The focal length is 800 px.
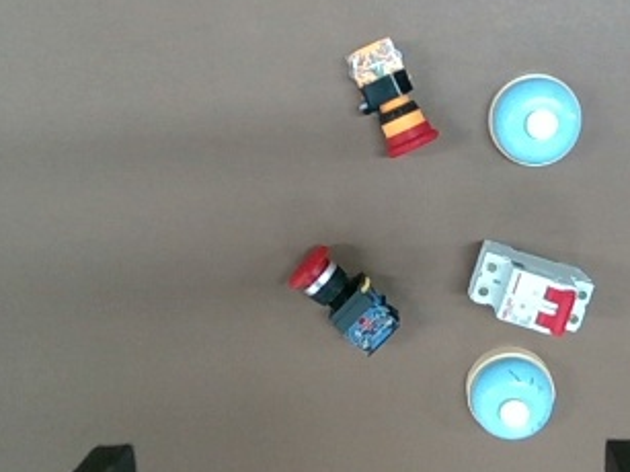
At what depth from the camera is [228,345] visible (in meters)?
0.606

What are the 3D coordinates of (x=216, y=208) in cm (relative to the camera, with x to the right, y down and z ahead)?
(-6.9, -2.1, 58.3)

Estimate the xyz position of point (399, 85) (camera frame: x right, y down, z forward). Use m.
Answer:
(0.056, -0.101, 0.522)

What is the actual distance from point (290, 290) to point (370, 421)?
0.117 m

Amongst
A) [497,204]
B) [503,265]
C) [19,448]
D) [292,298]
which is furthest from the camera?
[19,448]

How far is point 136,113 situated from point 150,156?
1.25 inches

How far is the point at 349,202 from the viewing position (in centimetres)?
56.9

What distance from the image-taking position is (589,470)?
1.945 feet

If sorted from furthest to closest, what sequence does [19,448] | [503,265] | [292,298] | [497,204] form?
[19,448], [292,298], [497,204], [503,265]

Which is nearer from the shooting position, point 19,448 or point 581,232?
point 581,232

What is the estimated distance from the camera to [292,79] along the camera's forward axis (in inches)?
21.82

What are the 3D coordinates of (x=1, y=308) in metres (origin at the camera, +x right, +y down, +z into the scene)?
(-0.227, 0.052, 0.622)

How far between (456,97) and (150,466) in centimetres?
36.1

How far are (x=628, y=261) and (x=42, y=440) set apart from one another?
458 millimetres

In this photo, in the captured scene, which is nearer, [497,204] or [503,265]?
[503,265]

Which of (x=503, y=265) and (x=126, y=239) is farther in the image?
(x=126, y=239)

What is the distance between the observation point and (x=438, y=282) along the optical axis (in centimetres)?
57.4

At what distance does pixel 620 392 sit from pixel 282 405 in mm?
252

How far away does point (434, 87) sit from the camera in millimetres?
542

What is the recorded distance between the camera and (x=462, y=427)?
1.962 feet

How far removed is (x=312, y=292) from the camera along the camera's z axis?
556 mm

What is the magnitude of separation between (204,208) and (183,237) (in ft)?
0.086

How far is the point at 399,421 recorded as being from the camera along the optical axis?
1.979 feet
